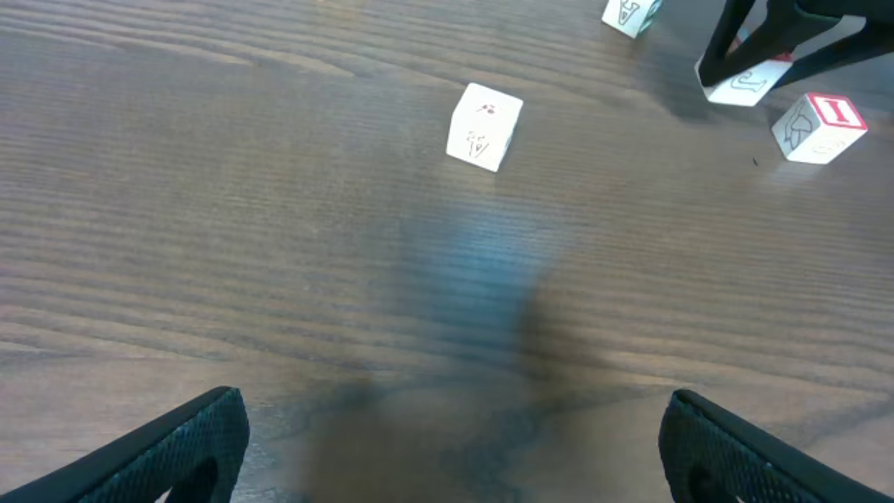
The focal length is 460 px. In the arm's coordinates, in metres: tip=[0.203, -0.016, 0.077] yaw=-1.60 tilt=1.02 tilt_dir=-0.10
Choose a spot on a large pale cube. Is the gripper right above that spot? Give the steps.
Large pale cube: at (741, 91)
Spot straight below the gripper: (416, 467)
Offset right in the image ≈ 0.164 m
Offset up in the image ≈ 0.185 m
Image right, in the arm's axes = (cos(yaw), sin(yaw)) = (cos(-1.60), sin(-1.60)) = (-0.029, -1.000)
Image up, in the arm's axes = (-sin(yaw), cos(yaw)) = (1.000, -0.029)
Move = offset right * image right + offset up * image up = 0.164 * (-0.029, -1.000) + 0.185 * (1.000, -0.029) = (0.180, -0.169) m
New position = tip + move = (0.203, -0.016) + (0.180, -0.169) = (0.383, -0.185) m
Distance to move = sqrt(0.180^2 + (-0.169)^2) = 0.247 m
Lined up (within 0.02 m)? 0.247 >= 0.02, so no
